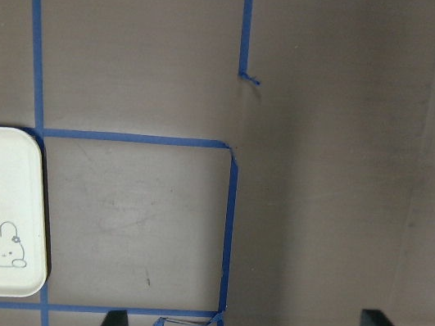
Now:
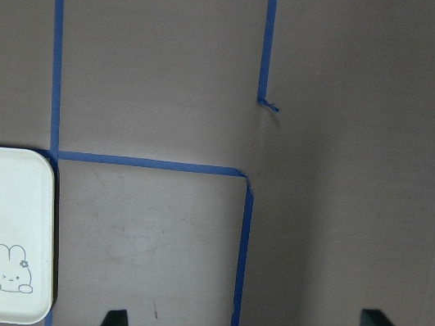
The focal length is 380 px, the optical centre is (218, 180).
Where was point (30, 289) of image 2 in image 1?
[24, 263]
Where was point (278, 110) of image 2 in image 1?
[259, 84]
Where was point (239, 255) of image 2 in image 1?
[225, 223]
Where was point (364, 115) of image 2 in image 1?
[341, 85]
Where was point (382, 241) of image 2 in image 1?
[358, 204]
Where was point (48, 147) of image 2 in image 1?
[33, 124]
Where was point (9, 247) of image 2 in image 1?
[0, 224]
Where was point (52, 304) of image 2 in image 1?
[47, 276]
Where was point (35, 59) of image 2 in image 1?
[14, 35]
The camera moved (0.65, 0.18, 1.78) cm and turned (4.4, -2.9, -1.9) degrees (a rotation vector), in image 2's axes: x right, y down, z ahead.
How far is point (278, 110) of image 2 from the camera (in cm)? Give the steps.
In image 1: (259, 84)
Lens distortion: small
Without the rotation = (259, 84) rotated by (-4.4, 2.9, 1.9) degrees = (280, 116)
Parallax in y = 116 - 110 = 6 px, too small to triangulate
Depth ≈ 44.5 cm
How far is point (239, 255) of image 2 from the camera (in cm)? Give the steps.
In image 1: (225, 223)
Lens distortion: small
Without the rotation = (225, 223) rotated by (-4.4, 2.9, 1.9) degrees = (243, 254)
Parallax in x = 243 - 239 = 4 px, too small to triangulate
Depth ≈ 47.4 cm
